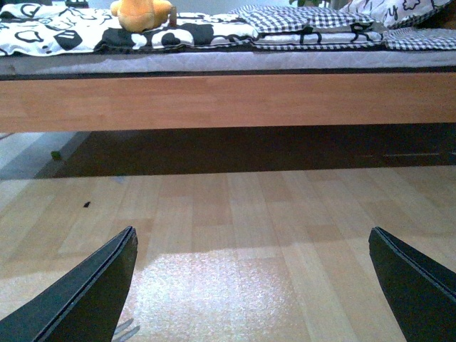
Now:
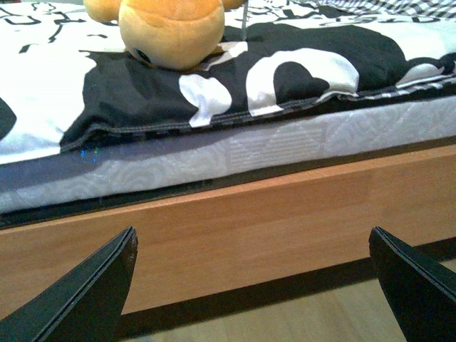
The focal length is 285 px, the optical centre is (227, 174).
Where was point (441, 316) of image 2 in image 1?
on the gripper
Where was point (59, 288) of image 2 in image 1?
on the gripper
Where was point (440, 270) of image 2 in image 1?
on the gripper
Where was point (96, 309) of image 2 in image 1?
on the gripper
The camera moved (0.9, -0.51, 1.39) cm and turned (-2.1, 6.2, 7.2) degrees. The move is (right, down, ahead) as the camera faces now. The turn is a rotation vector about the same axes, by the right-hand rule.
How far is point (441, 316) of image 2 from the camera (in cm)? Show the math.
Match in image 1: it moves with the camera, so can't triangulate
Depth: about 7.0 cm
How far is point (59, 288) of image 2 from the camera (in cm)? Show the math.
Match in image 1: it moves with the camera, so can't triangulate
Depth: about 6.8 cm
